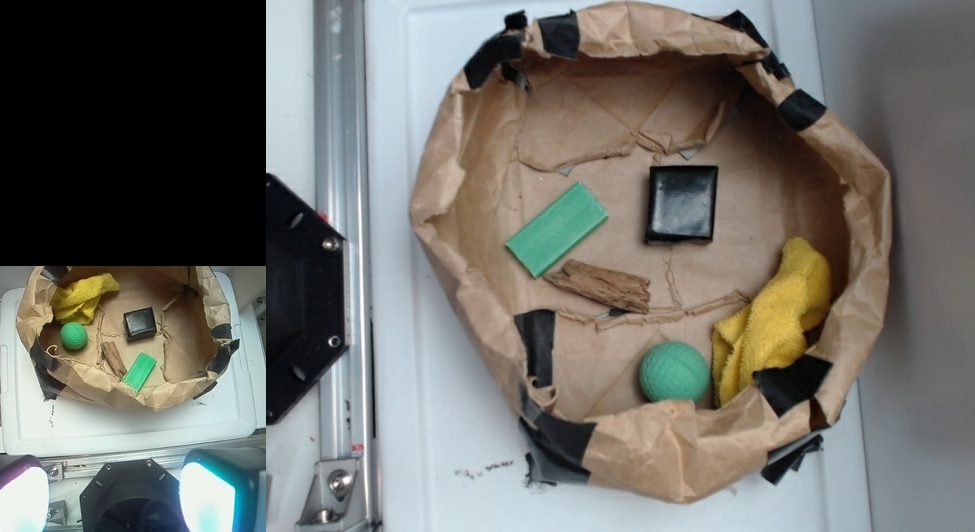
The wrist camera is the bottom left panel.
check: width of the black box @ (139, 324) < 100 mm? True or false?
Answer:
True.
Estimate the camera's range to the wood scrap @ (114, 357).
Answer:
Approx. 280 mm.
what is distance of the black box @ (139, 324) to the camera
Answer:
Approx. 279 mm.
